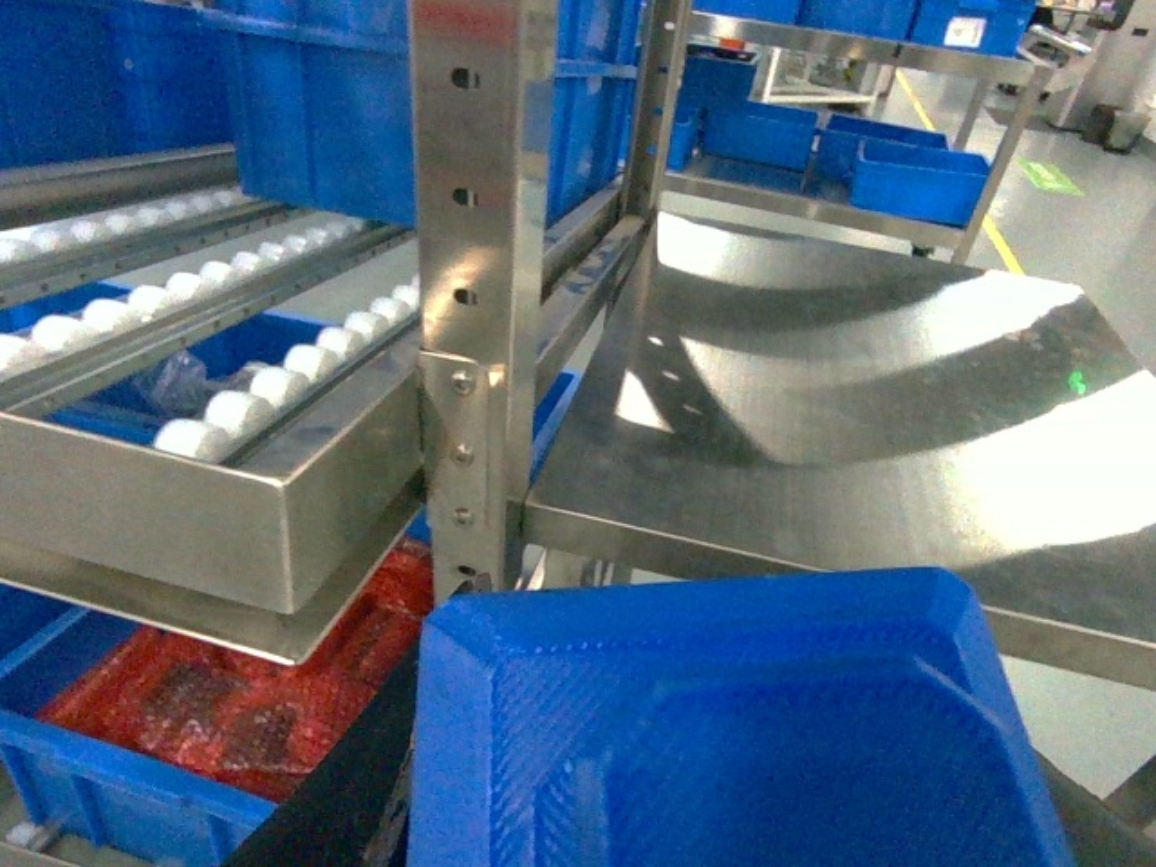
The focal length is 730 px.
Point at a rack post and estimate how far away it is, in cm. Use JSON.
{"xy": [474, 273], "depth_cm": 34.6}
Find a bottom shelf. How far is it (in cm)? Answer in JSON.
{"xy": [199, 517], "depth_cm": 28.6}
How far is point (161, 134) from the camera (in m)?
0.813
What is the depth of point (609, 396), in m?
0.591
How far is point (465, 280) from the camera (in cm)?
34.9
